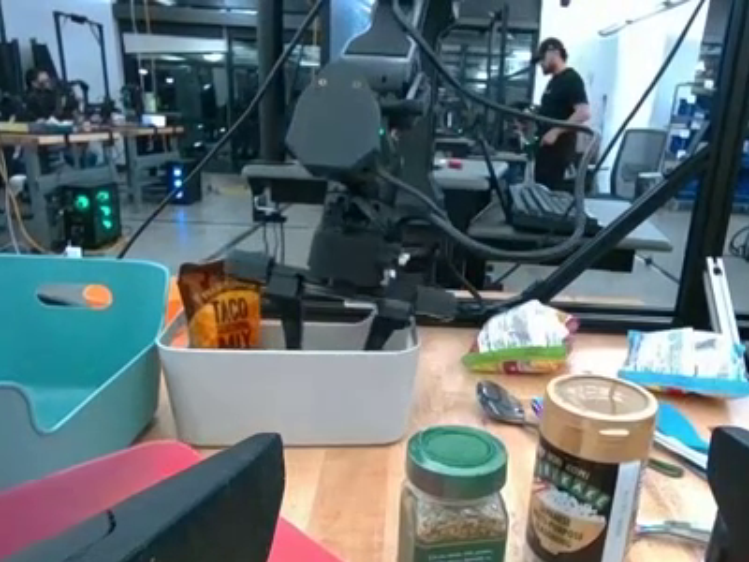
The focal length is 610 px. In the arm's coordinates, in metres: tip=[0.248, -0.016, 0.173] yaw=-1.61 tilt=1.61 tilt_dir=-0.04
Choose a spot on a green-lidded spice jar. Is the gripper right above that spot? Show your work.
Green-lidded spice jar: at (450, 546)
Going straight down, the gripper lands: below the image
Offset right in the image ≈ 0.001 m
Offset up in the image ≈ 0.119 m
Image right, in the arm's axes = (cos(yaw), sin(yaw)) = (cos(-1.61), sin(-1.61)) = (-0.039, -0.999)
Image up, in the arm's axes = (-sin(yaw), cos(yaw)) = (0.999, -0.039)
Move = offset right * image right + offset up * image up = 0.001 * (-0.039, -0.999) + 0.119 * (0.999, -0.039) = (0.119, -0.006) m
Goal = tip + move = (0.248, -0.016) + (0.119, -0.006) = (0.367, -0.022) m
Distance to move = sqrt(0.119^2 + (-0.006)^2) = 0.119 m
Lined up (within 0.02 m)? 0.119 >= 0.02, so no
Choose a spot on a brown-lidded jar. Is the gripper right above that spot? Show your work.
Brown-lidded jar: at (590, 486)
Going straight down, the gripper lands: below the image
Offset right in the image ≈ 0.072 m
Offset up in the image ≈ 0.170 m
Image right, in the arm's axes = (cos(yaw), sin(yaw)) = (cos(-1.61), sin(-1.61)) = (-0.039, -0.999)
Image up, in the arm's axes = (-sin(yaw), cos(yaw)) = (0.999, -0.039)
Move = offset right * image right + offset up * image up = 0.072 * (-0.039, -0.999) + 0.170 * (0.999, -0.039) = (0.167, -0.079) m
Goal = tip + move = (0.248, -0.016) + (0.167, -0.079) = (0.415, -0.095) m
Distance to move = sqrt(0.167^2 + (-0.079)^2) = 0.185 m
Lined up (within 0.02 m)? 0.185 >= 0.02, so no
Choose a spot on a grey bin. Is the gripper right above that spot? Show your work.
Grey bin: at (291, 383)
Going straight down, the gripper lands: below the image
Offset right in the image ≈ -0.109 m
Offset up in the image ≈ 0.308 m
Image right, in the arm's axes = (cos(yaw), sin(yaw)) = (cos(-1.61), sin(-1.61)) = (-0.039, -0.999)
Image up, in the arm's axes = (-sin(yaw), cos(yaw)) = (0.999, -0.039)
Move = offset right * image right + offset up * image up = -0.109 * (-0.039, -0.999) + 0.308 * (0.999, -0.039) = (0.312, 0.097) m
Goal = tip + move = (0.248, -0.016) + (0.312, 0.097) = (0.560, 0.081) m
Distance to move = sqrt(0.312^2 + 0.097^2) = 0.327 m
Lined up (within 0.02 m)? 0.327 >= 0.02, so no
